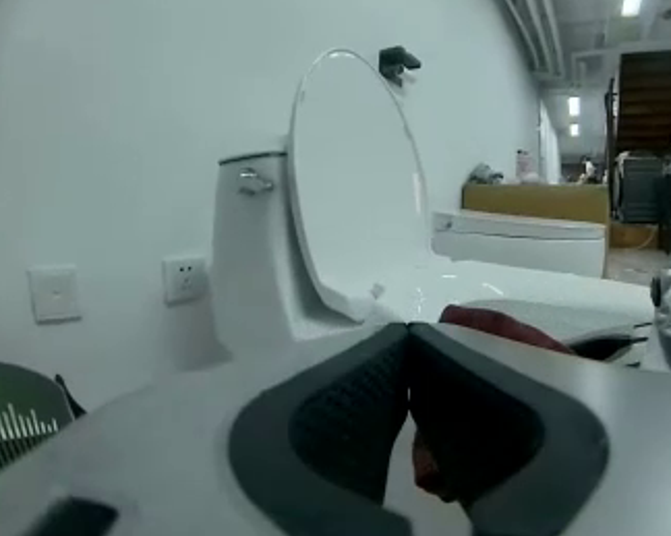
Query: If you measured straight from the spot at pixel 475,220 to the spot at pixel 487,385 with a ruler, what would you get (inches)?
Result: 45.3 in.
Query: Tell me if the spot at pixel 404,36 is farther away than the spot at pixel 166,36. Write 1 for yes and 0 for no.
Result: 1
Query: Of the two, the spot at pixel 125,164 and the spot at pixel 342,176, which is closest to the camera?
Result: The spot at pixel 342,176.
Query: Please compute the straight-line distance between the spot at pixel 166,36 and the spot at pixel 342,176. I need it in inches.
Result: 19.1 in.
